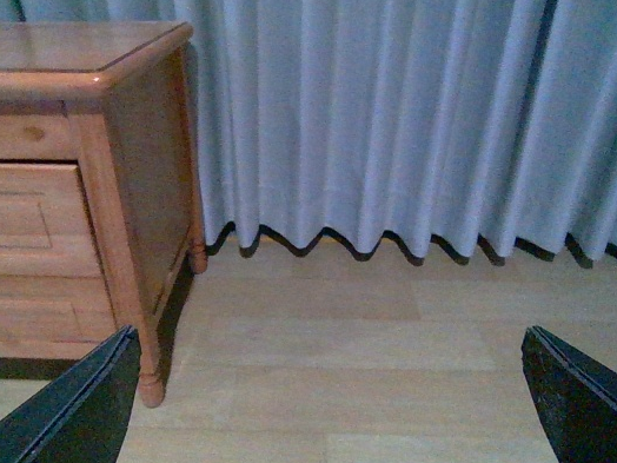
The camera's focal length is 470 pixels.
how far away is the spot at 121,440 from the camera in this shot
0.091 metres.
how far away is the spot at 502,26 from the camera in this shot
0.810 metres.
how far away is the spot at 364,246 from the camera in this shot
1.013 metres.
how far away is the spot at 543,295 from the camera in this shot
1.001 metres.
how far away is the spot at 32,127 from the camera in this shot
0.461 metres.
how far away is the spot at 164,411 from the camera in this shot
0.718 metres.
